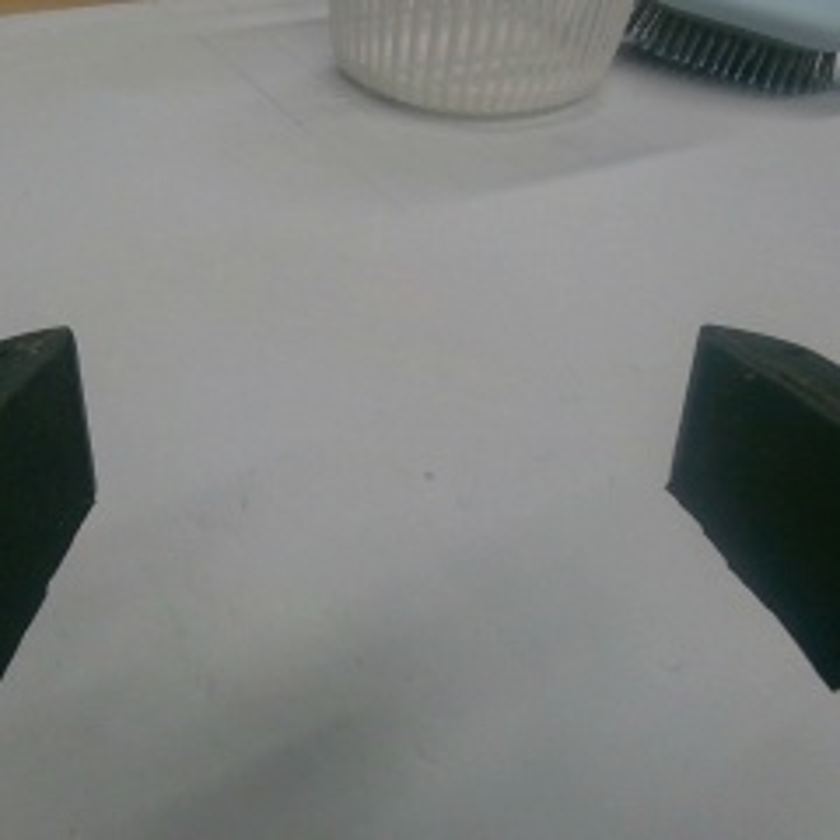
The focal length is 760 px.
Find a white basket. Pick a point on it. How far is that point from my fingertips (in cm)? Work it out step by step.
Where the fingertips would meet: at (384, 387), depth ≈ 10.8 cm
White basket: at (460, 57), depth ≈ 28.7 cm
Forward = object depth - fingertip depth = 28.7 - 10.8 = 17.9 cm
Right of the fingertips ≈ 3.7 cm
Down from the fingertips ≈ -13.3 cm
Total distance = √(forward² + right² + down²) = √(17.9² + 3.7² + (-13.3)²) = 22.6 cm
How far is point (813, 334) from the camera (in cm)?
22.5
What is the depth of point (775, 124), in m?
0.337
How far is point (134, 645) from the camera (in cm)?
13.7
